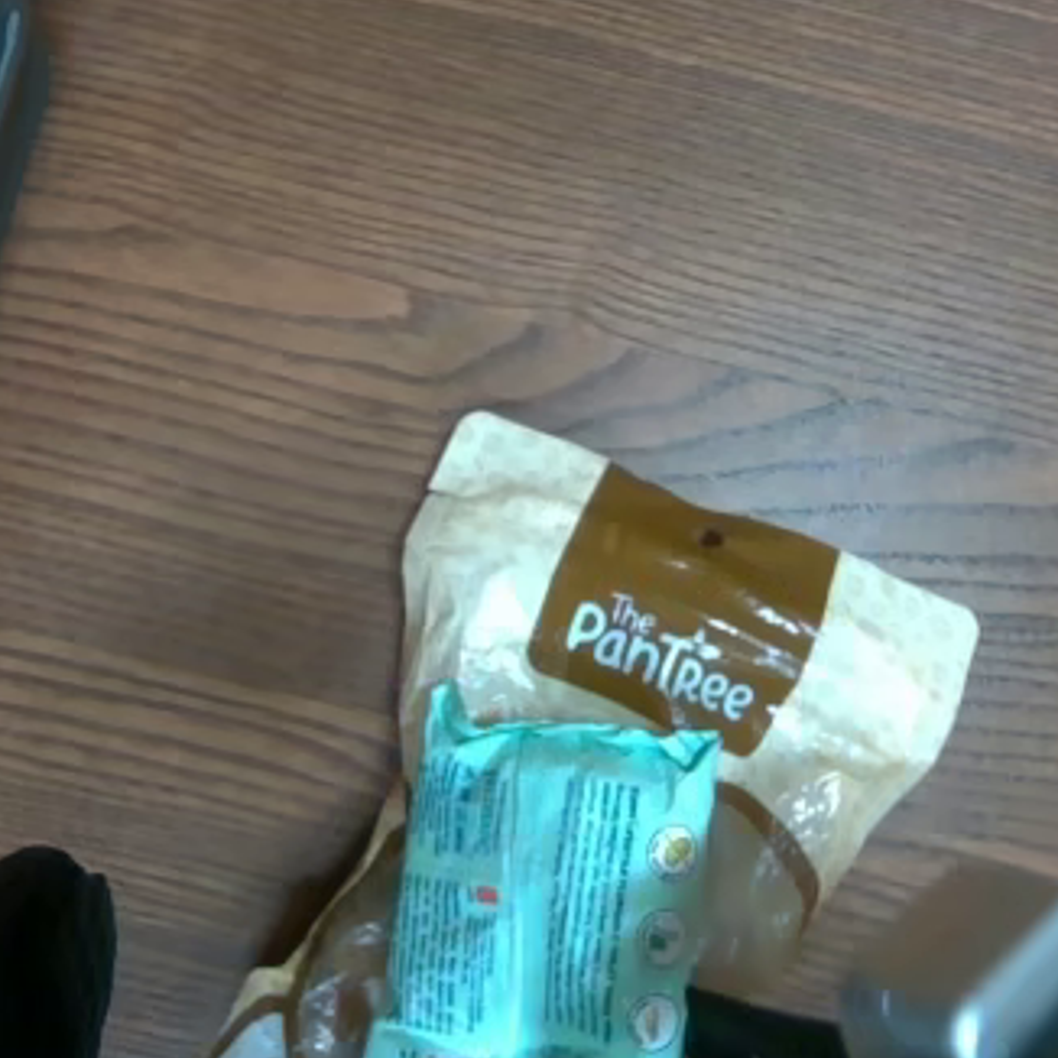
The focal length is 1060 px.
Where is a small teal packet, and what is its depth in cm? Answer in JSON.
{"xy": [546, 936], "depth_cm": 24.2}
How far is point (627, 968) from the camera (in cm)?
23.9
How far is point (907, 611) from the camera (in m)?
0.289
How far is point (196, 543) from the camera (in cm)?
30.1
